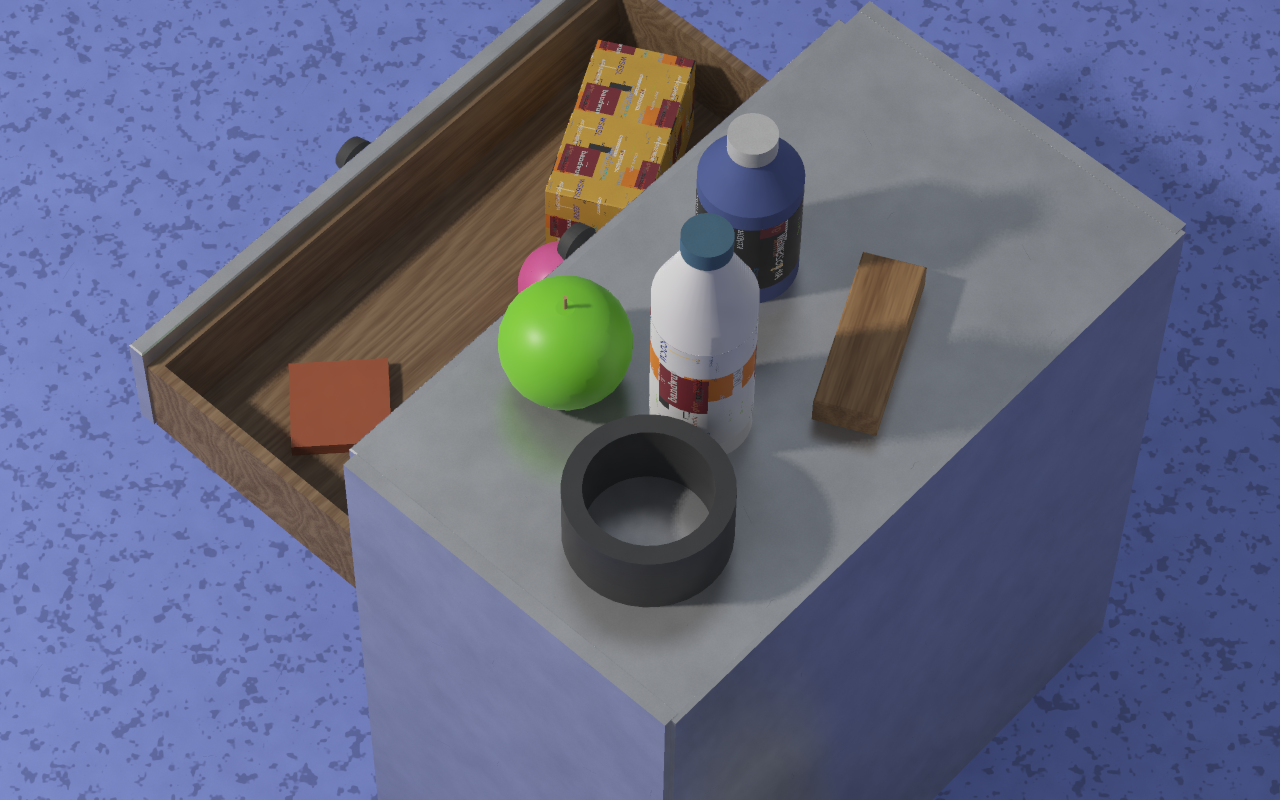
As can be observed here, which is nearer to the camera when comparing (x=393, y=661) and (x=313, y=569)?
(x=393, y=661)

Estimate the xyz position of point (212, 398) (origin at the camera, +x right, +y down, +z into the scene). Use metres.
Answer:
(-0.276, -0.001, 2.583)

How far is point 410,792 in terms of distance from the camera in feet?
8.641

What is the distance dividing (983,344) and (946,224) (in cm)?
9.0

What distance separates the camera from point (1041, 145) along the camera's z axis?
2467mm

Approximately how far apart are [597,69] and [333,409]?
29.0cm

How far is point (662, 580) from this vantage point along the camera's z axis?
7.419ft

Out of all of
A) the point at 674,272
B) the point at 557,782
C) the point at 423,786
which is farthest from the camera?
the point at 423,786

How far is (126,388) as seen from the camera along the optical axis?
9.648 feet

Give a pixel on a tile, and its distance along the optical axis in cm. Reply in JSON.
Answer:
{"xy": [336, 403], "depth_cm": 256.9}

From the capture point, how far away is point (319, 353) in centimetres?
260.2

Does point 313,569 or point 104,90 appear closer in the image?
point 313,569

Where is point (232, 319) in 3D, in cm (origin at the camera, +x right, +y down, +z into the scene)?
(-26.0, -5.1, 255.2)

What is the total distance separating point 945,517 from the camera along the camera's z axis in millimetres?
2401

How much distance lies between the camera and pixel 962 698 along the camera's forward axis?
2667mm

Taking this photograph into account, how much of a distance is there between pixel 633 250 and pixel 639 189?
0.559ft

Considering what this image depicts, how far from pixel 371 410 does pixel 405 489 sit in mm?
246

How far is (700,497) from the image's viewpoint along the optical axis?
232.4 centimetres
